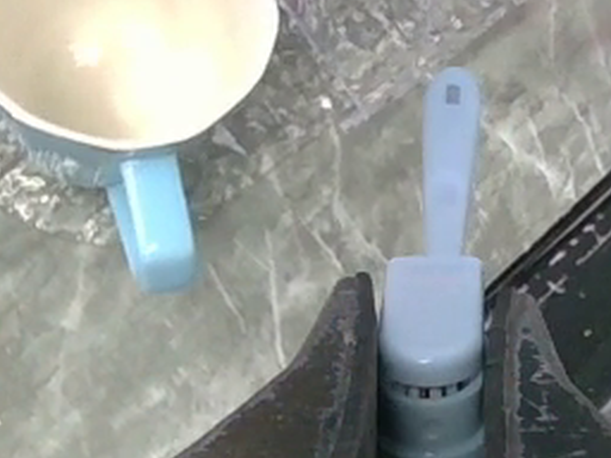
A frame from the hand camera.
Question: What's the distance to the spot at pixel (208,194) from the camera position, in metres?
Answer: approximately 0.397 metres

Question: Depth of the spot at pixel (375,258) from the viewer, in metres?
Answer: approximately 0.409 metres

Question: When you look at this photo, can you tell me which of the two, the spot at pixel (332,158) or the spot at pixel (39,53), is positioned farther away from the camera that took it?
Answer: the spot at pixel (332,158)

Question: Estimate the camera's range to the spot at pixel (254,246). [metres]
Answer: approximately 0.398 metres

